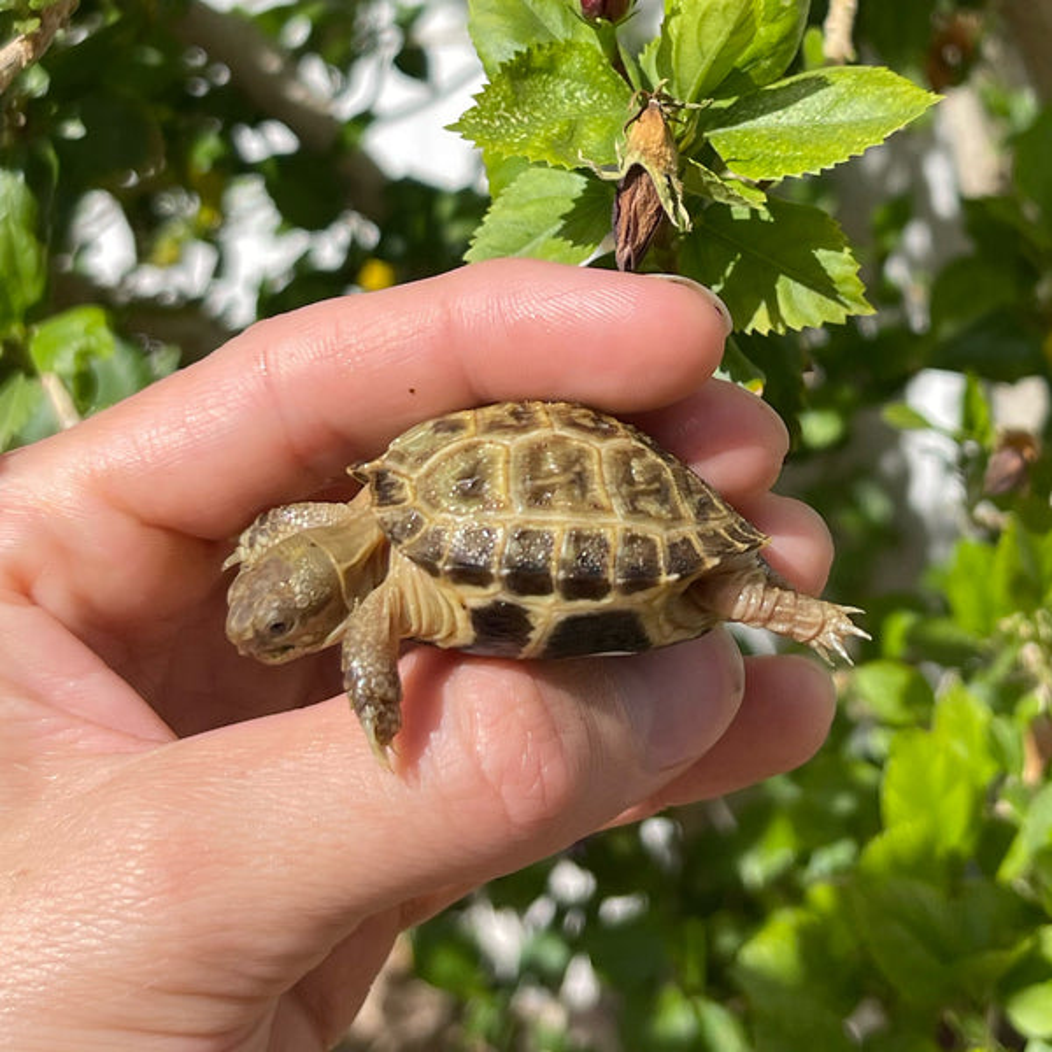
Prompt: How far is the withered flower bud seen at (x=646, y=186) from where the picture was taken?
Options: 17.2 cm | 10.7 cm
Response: 17.2 cm

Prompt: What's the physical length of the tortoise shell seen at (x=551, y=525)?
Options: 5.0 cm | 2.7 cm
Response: 5.0 cm

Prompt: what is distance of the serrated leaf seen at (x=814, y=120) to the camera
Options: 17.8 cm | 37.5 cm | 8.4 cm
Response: 17.8 cm

